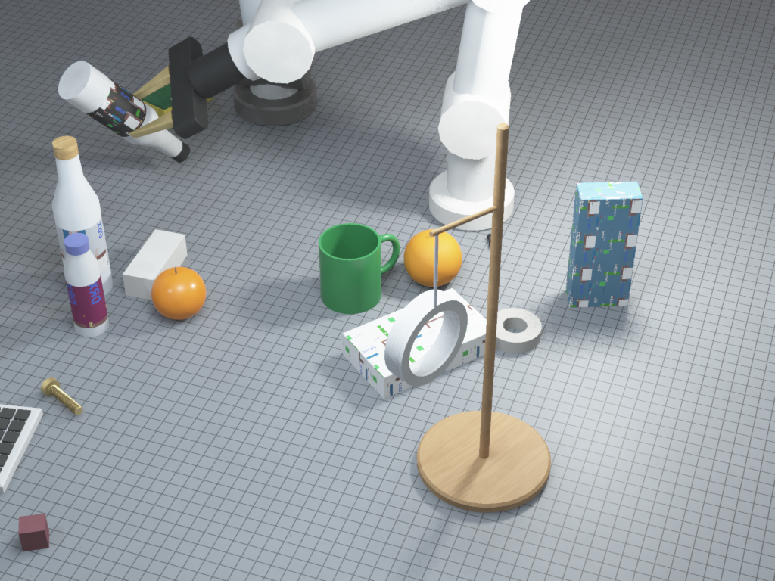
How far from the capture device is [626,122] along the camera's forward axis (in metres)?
2.151

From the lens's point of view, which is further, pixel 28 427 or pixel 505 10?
pixel 505 10

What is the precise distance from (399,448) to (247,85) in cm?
79.1

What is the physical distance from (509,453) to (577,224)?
32.6 centimetres

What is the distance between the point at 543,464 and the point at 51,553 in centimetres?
56.0

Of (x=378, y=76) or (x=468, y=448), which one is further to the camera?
(x=378, y=76)

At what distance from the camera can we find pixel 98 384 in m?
1.676

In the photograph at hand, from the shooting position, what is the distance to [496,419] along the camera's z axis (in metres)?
1.605

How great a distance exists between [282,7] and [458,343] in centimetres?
62.3

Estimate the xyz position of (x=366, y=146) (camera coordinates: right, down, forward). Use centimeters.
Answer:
(-3.3, -22.6, 210.0)

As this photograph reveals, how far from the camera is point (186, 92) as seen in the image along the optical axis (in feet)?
6.144

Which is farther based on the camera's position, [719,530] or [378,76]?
[378,76]

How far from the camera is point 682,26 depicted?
2405 mm

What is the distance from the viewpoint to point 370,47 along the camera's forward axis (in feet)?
7.705

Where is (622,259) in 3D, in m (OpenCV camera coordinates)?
(0.305, -0.041, 1.741)

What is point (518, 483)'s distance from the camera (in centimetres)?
152.5

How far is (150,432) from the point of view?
5.283 ft
